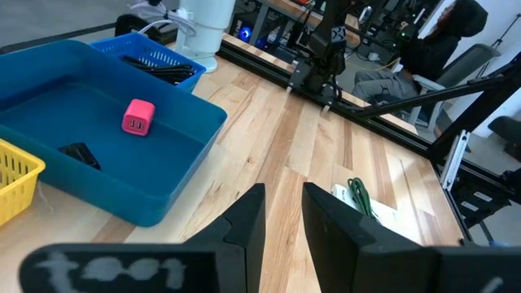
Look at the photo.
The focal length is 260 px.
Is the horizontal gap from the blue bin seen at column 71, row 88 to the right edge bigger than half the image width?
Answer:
Yes
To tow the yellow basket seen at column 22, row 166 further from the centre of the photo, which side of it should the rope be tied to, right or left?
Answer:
Left
